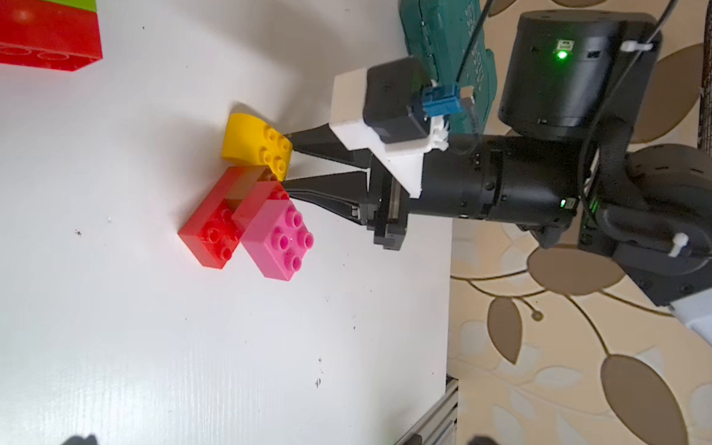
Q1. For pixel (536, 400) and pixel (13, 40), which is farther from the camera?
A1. Pixel (536, 400).

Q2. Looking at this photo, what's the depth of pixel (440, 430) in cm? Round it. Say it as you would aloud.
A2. Seventy-four centimetres.

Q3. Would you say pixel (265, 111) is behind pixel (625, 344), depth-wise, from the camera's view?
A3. No.

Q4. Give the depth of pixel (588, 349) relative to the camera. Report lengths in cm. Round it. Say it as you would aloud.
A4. Seventy-four centimetres.

